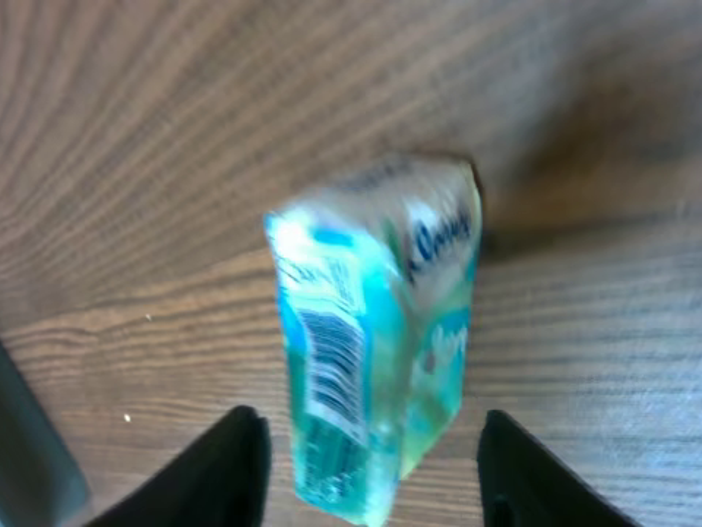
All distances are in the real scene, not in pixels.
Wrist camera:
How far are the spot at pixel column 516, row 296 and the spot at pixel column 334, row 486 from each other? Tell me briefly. My estimate is 0.065 metres.
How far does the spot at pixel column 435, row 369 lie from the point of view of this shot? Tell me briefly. The depth is 0.107 metres.
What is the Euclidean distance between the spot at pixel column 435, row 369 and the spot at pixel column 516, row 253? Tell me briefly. About 0.036 metres.
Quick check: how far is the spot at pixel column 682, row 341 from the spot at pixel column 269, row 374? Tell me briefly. About 0.132 metres, straight-line.
